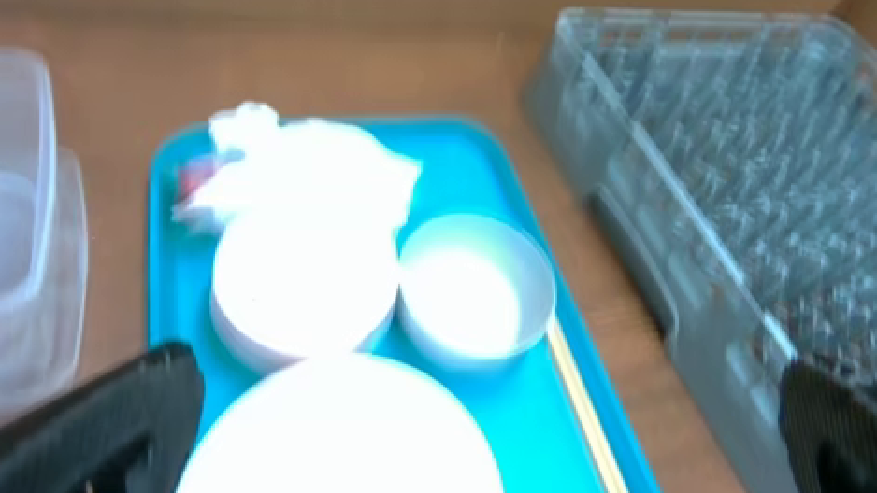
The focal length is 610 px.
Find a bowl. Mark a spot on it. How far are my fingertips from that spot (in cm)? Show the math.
Where the fingertips would meet: at (489, 376), depth ≈ 9.5 cm
Bowl: at (477, 273), depth ≈ 49.5 cm
Ahead = object depth - fingertip depth = 49.5 - 9.5 = 40.0 cm
Right of the fingertips ≈ -1.4 cm
Down from the fingertips ≈ 5.7 cm
Total distance = √(ahead² + right² + down²) = √(40.0² + (-1.4)² + 5.7²) = 40.4 cm
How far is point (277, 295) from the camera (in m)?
0.393
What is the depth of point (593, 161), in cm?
58.4
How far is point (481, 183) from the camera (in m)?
0.577
